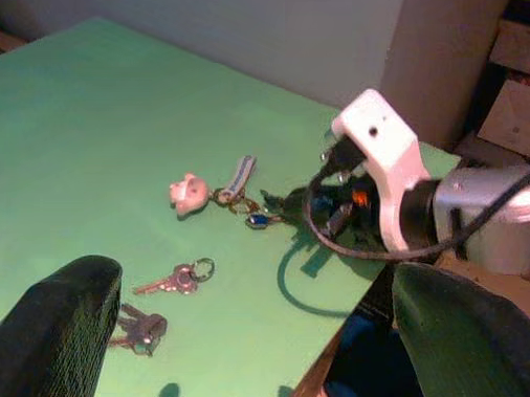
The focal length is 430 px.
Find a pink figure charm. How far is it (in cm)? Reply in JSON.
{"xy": [189, 194], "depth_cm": 38.8}
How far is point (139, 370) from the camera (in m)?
0.303
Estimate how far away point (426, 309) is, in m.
0.087
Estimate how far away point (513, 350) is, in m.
0.064
